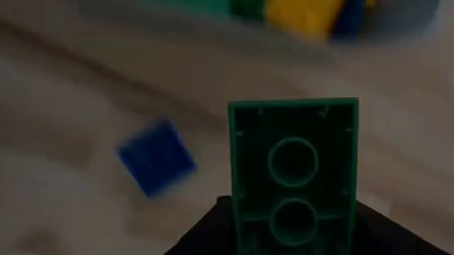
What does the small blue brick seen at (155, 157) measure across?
1.2 in.
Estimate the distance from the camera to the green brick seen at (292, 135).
3.3 in.
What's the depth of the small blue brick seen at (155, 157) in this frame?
7.1 in.
